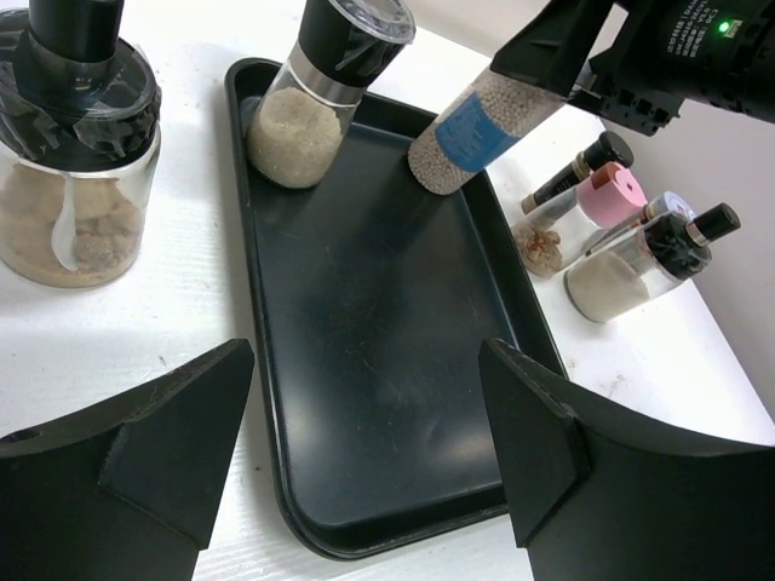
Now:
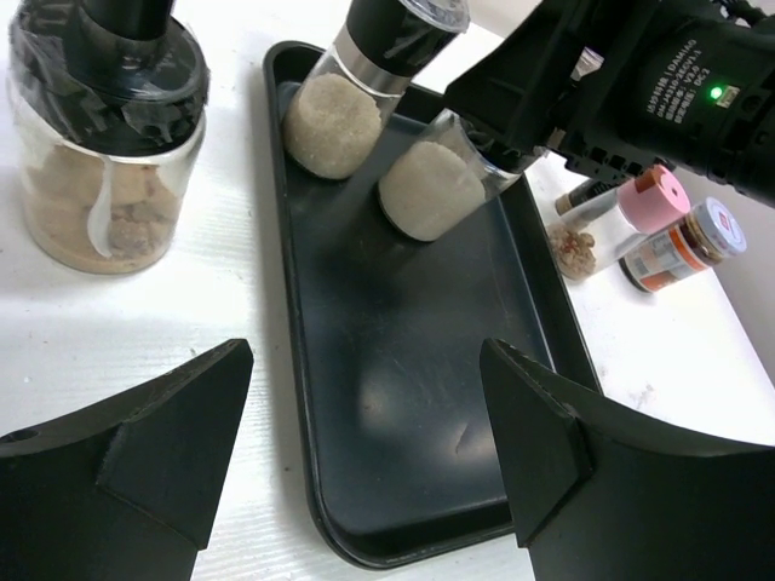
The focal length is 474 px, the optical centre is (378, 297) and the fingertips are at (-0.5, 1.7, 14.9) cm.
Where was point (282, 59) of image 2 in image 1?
[243, 76]
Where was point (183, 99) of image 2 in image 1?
[134, 116]
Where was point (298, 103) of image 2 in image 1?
[259, 117]
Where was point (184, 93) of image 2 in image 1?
[135, 110]
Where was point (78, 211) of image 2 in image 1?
[42, 227]
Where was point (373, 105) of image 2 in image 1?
[333, 116]
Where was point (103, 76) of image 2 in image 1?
[55, 97]
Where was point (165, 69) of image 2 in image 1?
[115, 88]
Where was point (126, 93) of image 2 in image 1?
[77, 112]
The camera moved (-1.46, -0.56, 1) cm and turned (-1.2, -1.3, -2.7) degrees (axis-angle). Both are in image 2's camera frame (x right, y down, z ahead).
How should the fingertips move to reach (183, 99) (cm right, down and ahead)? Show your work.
In image 1: (134, 116)
Lens distortion: small
With the camera's turn undone = (134, 116) rotated by (1.2, 1.3, 2.7) degrees = (154, 96)
Shift in x = 154 − 183 = -29 px
Pixels from centre = 154 − 378 = -224 px
Depth = (focal length × move right − pixels from centre × move ahead) / shift = (474 × (-1.46) − (-224) × 1) / (-29) = (-692.04 − (-224)) / (-29) = -468.04 / (-29) = 16.1 cm
Right of the camera = (x − centre x) × depth / focal length = (183 − 378) × 16.1 / 474 = -6.6 cm
Down from the camera = (y − centre y) × depth / focal length = (99 − 297) × 16.1 / 474 = -6.7 cm
Offset = (right, down, depth) − fingertips = (-6.6, -6.7, 16.1) − (-0.5, 1.7, 14.9) = (-6.1, -8.4, 1.2) cm
If I closed now, would that point be between the fingertips? no
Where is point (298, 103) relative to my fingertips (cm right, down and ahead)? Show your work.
In image 1: (259, 117)
Lens distortion: small
With the camera's turn undone = (259, 117) rotated by (1.2, 1.3, 2.7) degrees = (278, 101)
Shift in x = 278 − 298 = -20 px
Pixels from centre = 278 − 378 = -100 px
Depth = (focal length × move right − pixels from centre × move ahead) / shift = (474 × (-1.46) − (-100) × 1) / (-20) = (-692.04 − (-100)) / (-20) = -592.04 / (-20) = 29.6 cm
Right of the camera = (x − centre x) × depth / focal length = (298 − 378) × 29.6 / 474 = -5.0 cm
Down from the camera = (y − centre y) × depth / focal length = (103 − 297) × 29.6 / 474 = -12.1 cm
Offset = (right, down, depth) − fingertips = (-5.0, -12.1, 29.6) − (-0.5, 1.7, 14.9) = (-4.5, -13.8, 14.7) cm
If I closed now, would that point be between the fingertips? no
